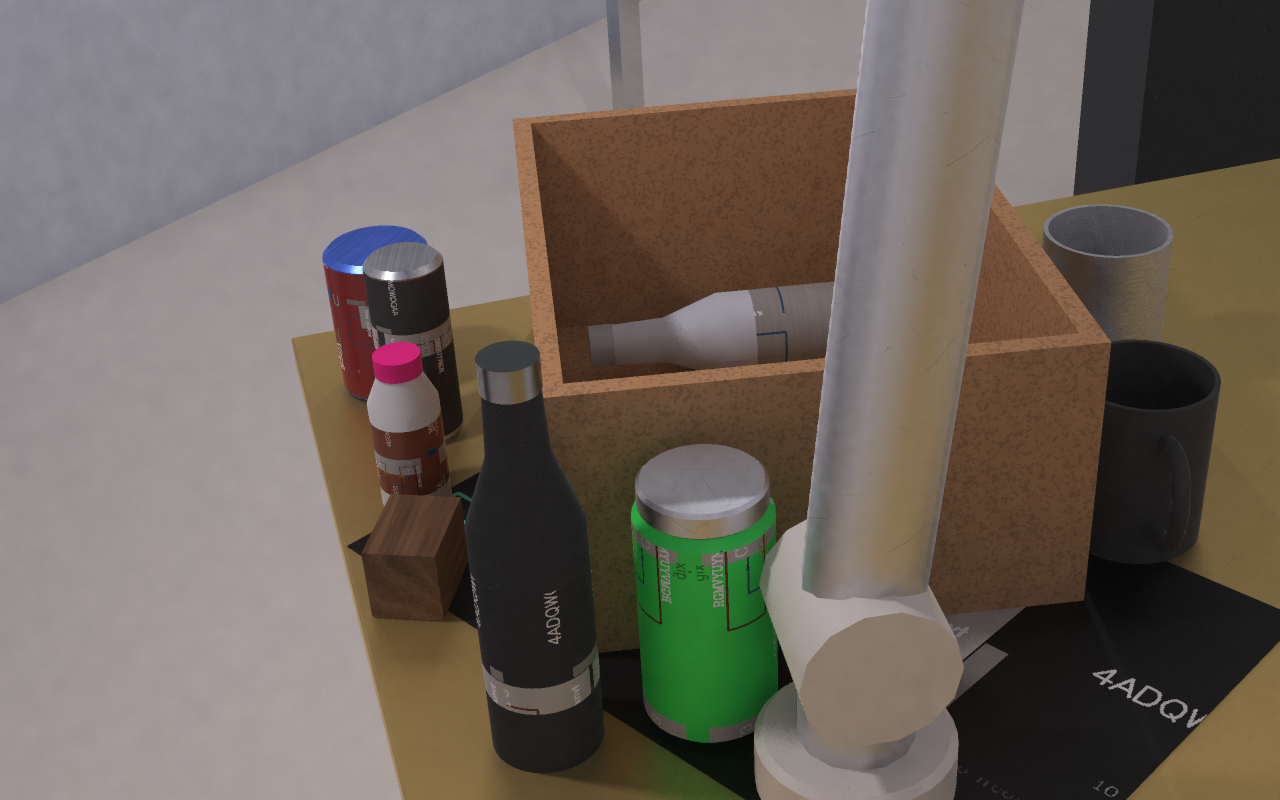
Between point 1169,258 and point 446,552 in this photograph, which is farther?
point 1169,258

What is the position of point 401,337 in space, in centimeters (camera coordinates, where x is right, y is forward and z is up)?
(-15.7, 108.4, 4.1)

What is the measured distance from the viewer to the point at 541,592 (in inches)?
31.18

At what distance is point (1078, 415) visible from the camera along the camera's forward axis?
882 mm

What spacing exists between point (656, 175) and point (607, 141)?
0.04m

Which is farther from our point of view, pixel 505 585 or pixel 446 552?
pixel 446 552

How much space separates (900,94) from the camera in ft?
2.05

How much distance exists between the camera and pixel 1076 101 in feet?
13.14

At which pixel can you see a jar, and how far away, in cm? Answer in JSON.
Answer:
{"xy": [704, 591], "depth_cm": 80.4}

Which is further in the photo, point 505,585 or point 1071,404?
point 1071,404

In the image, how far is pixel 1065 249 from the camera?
1089mm

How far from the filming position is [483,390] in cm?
75.7

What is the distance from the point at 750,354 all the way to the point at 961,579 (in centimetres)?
27.9

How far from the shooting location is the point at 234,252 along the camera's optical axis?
351.6cm

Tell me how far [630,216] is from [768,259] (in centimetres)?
11.3

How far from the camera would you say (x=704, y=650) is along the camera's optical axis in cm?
82.3

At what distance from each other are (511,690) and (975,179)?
1.164ft

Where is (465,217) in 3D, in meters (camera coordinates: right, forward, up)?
(-0.383, 3.608, 0.401)
